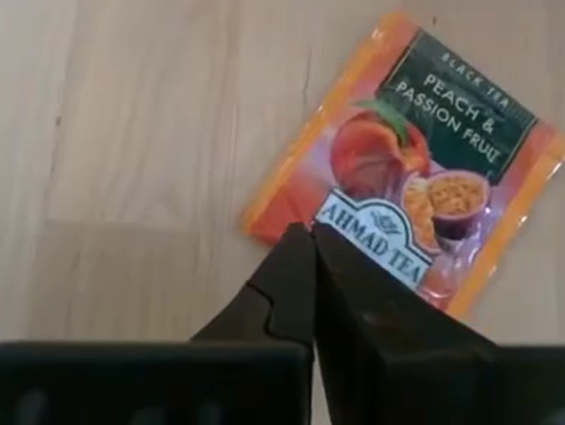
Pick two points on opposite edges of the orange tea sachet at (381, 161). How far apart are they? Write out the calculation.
Physical size: about 6.5 cm
Edge pixels: (313, 116), (507, 245)
Size in pixels = sqrt((507 - 313)^2 + (245 - 116)^2) = 233 px
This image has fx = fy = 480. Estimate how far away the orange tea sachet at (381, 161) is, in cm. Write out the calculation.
Depth = focal length * physical size / size in pixels = 480 * 6.5 / 233 = 13.4 cm
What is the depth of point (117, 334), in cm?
11.9
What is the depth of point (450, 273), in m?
0.129
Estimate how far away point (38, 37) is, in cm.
12.9
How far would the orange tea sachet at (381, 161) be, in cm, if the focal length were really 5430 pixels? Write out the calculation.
Depth = focal length * physical size / size in pixels = 5430 * 6.5 / 233 = 151.5 cm
